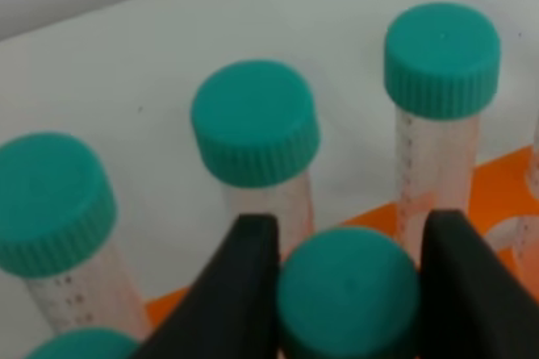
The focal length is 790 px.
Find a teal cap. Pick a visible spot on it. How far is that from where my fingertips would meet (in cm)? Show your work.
Where the fingertips would meet: pixel (354, 270), depth ≈ 12.4 cm
Teal cap: pixel (38, 203), depth ≈ 12.1 cm
Ahead = object depth − fingertip depth = 12.1 − 12.4 = -0.3 cm
Right of the fingertips ≈ -4.8 cm
Down from the fingertips ≈ -1.1 cm
Straight-line distance = √(ahead² + right² + down²) = √((-0.3)² + (-4.8)² + (-1.1)²) = 4.9 cm
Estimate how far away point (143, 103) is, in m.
0.31
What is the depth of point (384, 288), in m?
0.11
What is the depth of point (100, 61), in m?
0.33
